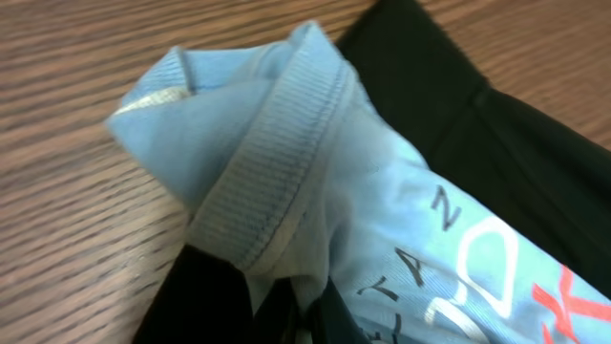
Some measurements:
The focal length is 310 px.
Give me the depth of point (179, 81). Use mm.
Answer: About 107 mm from the camera.
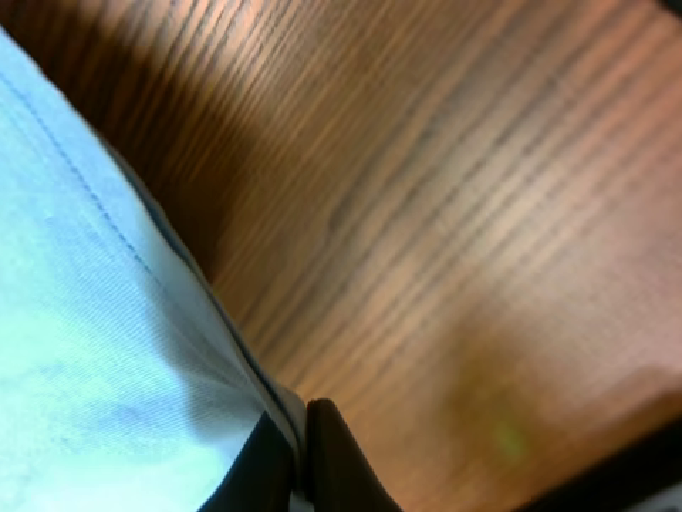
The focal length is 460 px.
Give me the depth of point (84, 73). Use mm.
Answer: About 150 mm from the camera.
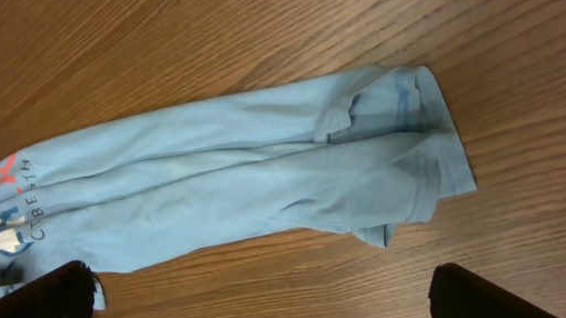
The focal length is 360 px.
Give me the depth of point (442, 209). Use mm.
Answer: About 293 mm from the camera.
